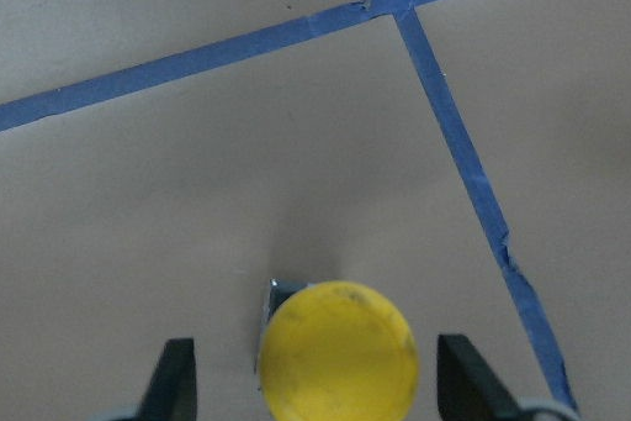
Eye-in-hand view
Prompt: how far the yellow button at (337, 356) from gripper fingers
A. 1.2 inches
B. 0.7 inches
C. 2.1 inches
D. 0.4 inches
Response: A.

